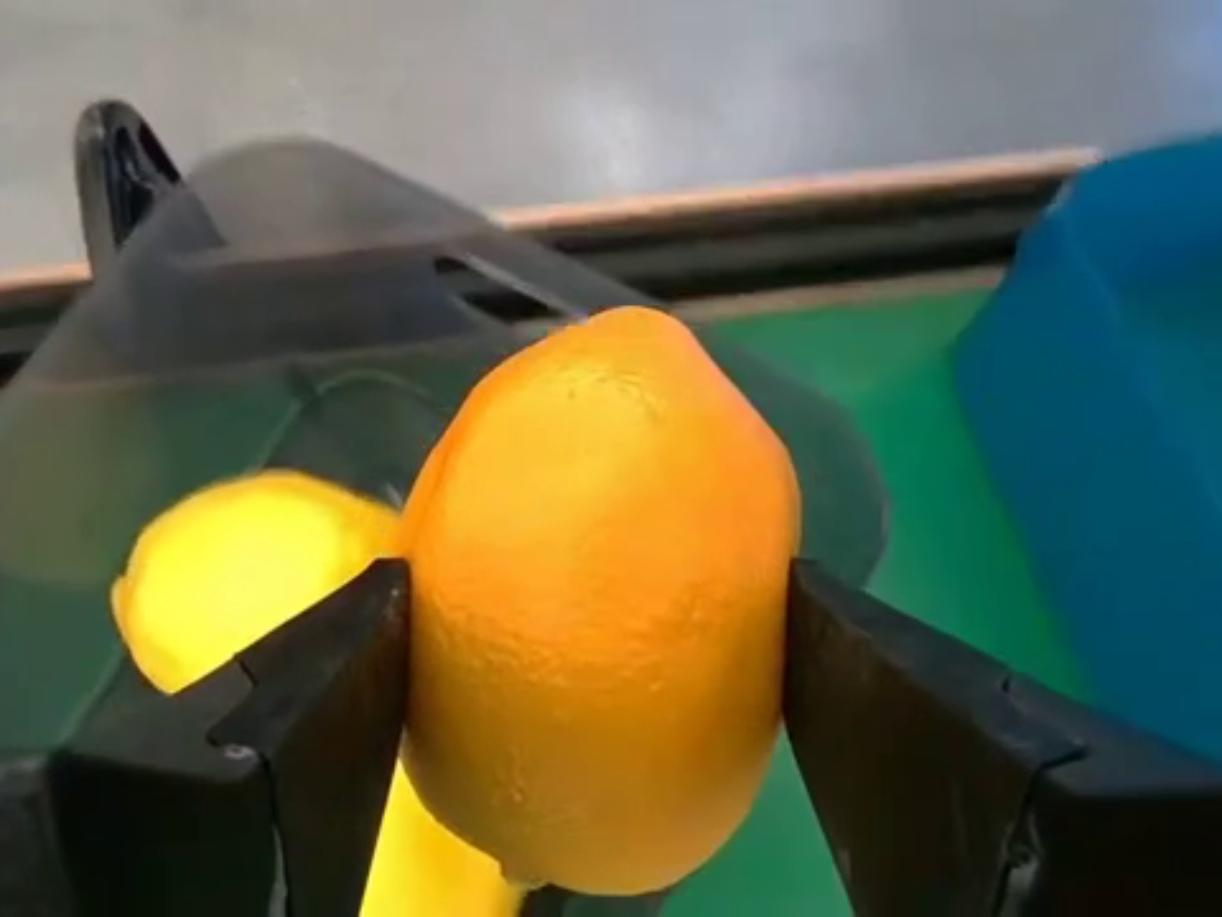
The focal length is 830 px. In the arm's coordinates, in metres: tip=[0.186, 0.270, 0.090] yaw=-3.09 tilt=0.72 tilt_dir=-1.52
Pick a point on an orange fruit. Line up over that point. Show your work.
Orange fruit: pixel (599, 523)
Spot straight below the gripper: (589, 610)
Offset right in the picture ≈ 0.000 m
Offset up in the picture ≈ 0.007 m
Picture right, in the arm's axes = (cos(yaw), sin(yaw)) = (cos(-3.09), sin(-3.09)) = (-0.999, -0.052)
Picture up, in the arm's axes = (-sin(yaw), cos(yaw)) = (0.052, -0.999)
Move = offset right * picture right + offset up * picture up = 0.000 * (-0.999, -0.052) + 0.007 * (0.052, -0.999) = (0.000, -0.007) m
Target = tip + move = (0.186, 0.270) + (0.000, -0.007) = (0.186, 0.263) m
Length of the move = sqrt(0.000^2 + (-0.007)^2) = 0.007 m
Lined up before the move (within 0.02 m)? 0.007 < 0.02, so yes
